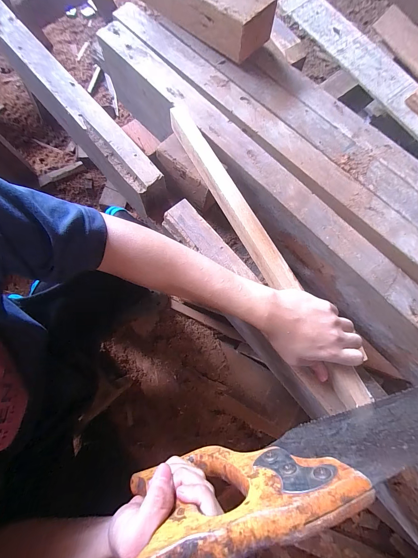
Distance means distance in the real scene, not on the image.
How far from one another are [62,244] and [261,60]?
0.49m

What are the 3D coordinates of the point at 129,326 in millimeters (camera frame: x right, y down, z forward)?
(-238, 142, 730)

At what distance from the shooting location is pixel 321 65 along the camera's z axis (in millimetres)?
1067

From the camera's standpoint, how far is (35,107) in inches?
37.37

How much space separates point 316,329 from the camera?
295mm

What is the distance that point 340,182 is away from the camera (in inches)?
16.48

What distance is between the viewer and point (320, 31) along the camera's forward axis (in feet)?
2.30

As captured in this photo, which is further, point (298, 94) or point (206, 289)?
point (298, 94)

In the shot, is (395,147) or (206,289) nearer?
(206,289)

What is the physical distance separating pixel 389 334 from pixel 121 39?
0.72 m

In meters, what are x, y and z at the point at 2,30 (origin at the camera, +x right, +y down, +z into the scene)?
(-0.407, -0.489, 0.478)

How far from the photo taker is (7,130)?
0.95 m

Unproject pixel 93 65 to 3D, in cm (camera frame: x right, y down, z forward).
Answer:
(-48.8, -89.4, 103.4)

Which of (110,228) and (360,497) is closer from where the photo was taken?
(360,497)

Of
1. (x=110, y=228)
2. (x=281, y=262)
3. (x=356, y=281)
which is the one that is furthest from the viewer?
(x=356, y=281)

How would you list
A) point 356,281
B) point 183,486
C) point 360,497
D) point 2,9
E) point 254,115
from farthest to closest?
point 2,9, point 254,115, point 356,281, point 183,486, point 360,497

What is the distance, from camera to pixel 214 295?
29.2 cm

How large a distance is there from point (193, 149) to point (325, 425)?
1.323ft

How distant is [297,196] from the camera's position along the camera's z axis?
0.41 meters

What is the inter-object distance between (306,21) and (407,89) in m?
0.33

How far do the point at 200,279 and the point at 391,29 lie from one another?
36.85 inches

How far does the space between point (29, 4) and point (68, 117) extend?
2.139 ft

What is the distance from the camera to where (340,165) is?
0.43m
